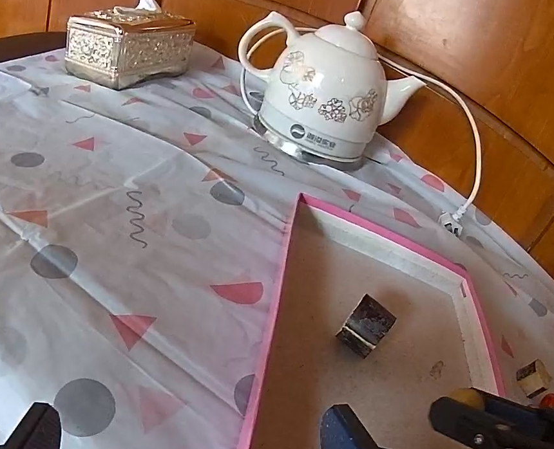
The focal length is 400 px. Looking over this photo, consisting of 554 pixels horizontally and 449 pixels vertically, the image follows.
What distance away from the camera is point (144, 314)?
0.212 m

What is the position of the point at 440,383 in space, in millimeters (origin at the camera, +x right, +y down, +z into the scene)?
(127, 109, 260)

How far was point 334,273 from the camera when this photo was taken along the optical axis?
0.311 meters

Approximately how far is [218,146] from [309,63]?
0.148 m

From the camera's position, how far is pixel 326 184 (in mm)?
427

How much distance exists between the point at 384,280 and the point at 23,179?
31.3cm

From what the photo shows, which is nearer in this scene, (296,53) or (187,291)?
(187,291)

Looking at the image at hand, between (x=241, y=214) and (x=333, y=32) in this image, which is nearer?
(x=241, y=214)

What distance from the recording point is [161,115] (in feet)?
1.457

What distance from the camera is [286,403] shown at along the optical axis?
0.653 feet

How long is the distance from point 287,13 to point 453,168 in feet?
1.144

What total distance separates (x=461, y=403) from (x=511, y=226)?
1.495 ft

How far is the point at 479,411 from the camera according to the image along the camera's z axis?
0.527 feet

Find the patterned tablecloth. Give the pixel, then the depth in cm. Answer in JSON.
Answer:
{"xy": [64, 211], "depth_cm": 25.7}

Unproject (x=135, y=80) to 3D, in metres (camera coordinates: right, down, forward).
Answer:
(-0.186, -0.211, 0.509)

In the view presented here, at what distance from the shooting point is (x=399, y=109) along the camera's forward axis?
1.581 feet

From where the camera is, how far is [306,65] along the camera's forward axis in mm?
437

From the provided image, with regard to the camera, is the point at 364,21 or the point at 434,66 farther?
the point at 434,66
